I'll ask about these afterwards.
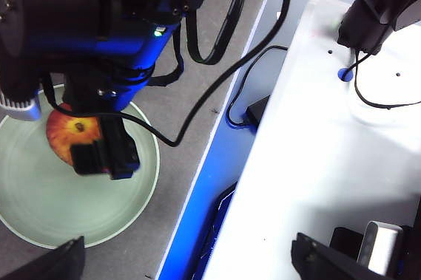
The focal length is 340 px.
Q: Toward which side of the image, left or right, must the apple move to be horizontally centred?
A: right
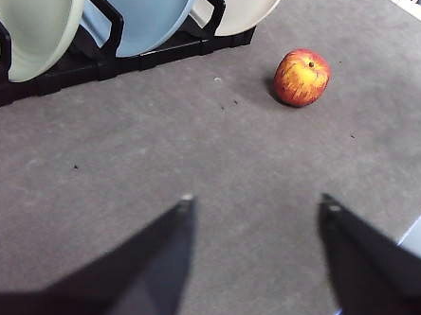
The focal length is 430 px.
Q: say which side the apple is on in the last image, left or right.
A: right
